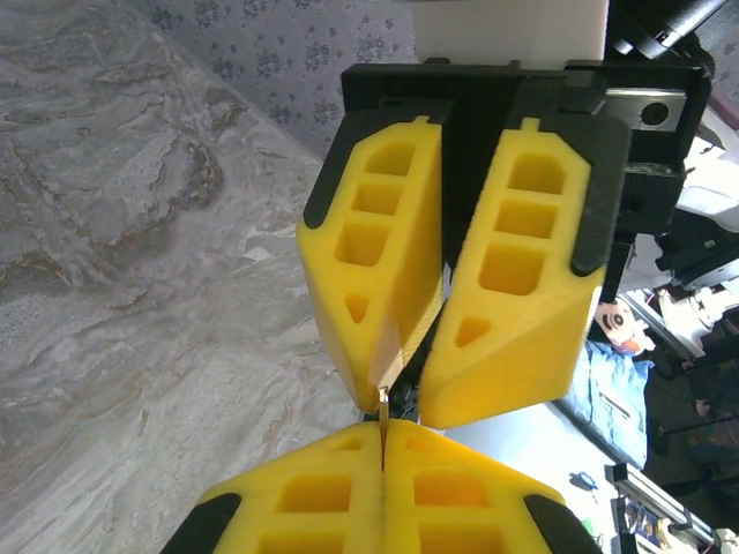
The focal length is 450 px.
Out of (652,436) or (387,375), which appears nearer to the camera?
(387,375)

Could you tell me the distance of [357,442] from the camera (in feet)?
0.265

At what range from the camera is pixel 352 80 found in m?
0.128

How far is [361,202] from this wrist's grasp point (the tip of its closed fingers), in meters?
0.054

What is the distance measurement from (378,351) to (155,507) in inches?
15.12

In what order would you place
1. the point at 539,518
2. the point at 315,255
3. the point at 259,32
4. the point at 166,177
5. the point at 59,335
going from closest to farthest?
1. the point at 539,518
2. the point at 315,255
3. the point at 59,335
4. the point at 166,177
5. the point at 259,32

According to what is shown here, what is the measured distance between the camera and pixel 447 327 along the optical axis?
0.265ft

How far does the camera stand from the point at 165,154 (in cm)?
55.7

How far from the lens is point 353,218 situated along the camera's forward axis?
9.8 centimetres

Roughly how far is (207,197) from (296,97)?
28.6cm

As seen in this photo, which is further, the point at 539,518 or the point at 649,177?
the point at 649,177

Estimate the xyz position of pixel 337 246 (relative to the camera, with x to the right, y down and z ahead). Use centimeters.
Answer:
(-0.8, -0.7, 9.7)

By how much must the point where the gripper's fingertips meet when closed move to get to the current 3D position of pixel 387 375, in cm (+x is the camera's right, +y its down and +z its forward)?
(0.1, -1.4, 0.3)

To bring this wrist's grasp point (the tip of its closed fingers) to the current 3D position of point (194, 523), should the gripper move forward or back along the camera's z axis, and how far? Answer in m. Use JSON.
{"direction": "back", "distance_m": 0.036}

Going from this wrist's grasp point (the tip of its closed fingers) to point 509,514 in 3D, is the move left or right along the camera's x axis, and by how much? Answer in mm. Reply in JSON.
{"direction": "right", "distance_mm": 16}

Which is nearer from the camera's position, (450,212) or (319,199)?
(319,199)

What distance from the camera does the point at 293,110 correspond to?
2.515 ft

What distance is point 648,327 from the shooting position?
1253mm

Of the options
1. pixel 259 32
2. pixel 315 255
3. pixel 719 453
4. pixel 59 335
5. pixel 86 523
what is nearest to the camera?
pixel 315 255

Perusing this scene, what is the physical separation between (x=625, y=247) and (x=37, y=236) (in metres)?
0.489

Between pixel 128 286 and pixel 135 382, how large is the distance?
0.326 feet

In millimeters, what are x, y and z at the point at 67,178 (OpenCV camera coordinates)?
(-321, -104, 468)

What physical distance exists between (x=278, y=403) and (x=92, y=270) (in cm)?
22.8

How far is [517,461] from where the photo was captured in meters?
0.658

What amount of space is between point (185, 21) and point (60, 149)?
1.188 ft

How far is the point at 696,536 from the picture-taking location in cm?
81.6

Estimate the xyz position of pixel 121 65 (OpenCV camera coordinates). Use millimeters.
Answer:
(-331, -277, 585)
